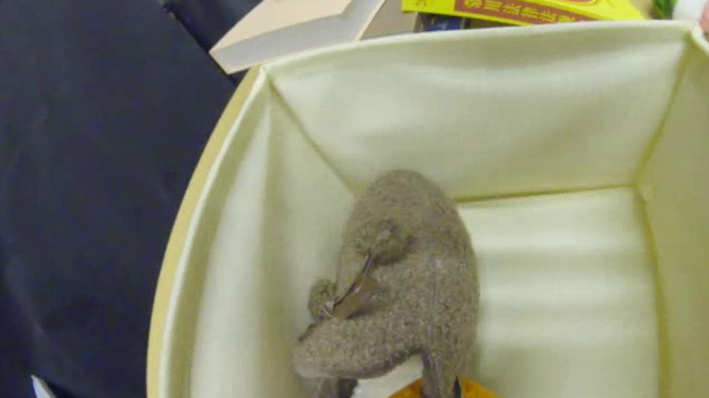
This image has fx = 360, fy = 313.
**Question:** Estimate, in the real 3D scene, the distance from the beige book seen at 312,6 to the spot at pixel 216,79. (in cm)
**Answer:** 65.1 cm

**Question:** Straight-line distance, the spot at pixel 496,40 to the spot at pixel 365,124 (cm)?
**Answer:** 8.2 cm

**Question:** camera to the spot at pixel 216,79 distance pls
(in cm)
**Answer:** 85.6 cm

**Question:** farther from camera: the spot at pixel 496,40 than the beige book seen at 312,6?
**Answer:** no

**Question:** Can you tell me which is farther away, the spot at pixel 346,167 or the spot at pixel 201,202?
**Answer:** the spot at pixel 346,167

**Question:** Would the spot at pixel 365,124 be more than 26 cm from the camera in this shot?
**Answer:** no

